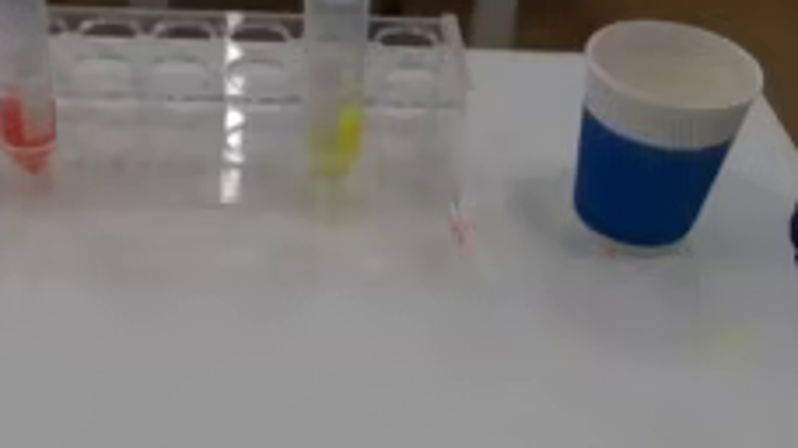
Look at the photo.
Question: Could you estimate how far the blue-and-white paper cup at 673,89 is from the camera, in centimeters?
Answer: Maybe 52.8 centimeters.

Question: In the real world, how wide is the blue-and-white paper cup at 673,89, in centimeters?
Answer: I'd put it at 6.6 centimeters.

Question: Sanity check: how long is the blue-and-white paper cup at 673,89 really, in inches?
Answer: close to 4.1 inches

